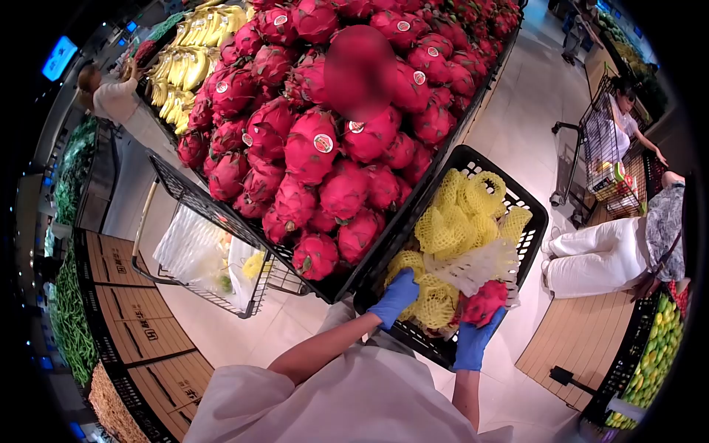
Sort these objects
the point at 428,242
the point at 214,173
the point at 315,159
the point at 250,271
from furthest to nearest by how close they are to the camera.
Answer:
the point at 250,271, the point at 428,242, the point at 214,173, the point at 315,159

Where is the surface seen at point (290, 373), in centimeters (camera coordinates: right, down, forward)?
(-10.0, 23.4, 29.8)

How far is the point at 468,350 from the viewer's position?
362mm

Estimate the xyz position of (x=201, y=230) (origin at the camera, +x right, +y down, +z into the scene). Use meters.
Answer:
(-0.622, 0.015, 0.786)

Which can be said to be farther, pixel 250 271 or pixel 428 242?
pixel 250 271

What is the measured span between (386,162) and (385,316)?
28.5 cm

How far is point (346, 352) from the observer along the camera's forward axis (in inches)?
15.75

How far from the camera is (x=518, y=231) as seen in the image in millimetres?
471

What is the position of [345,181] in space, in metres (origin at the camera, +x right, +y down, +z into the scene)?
(-0.011, -0.071, 0.351)

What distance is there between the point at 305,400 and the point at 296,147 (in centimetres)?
33.4

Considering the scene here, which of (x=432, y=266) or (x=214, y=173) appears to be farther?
(x=432, y=266)

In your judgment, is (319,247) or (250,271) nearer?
(319,247)

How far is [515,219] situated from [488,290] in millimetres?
245

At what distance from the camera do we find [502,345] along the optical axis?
4.106 ft

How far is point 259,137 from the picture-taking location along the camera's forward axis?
33.0 cm

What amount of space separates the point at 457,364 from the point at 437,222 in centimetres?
31.3

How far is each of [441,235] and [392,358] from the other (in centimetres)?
27.1

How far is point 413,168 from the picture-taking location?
0.472m

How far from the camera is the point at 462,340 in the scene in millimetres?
385

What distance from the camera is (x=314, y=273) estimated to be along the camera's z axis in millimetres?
377

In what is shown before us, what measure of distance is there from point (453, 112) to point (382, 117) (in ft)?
0.988

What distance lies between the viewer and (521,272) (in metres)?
0.447

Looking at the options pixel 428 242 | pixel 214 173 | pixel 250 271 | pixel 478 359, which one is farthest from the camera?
pixel 250 271
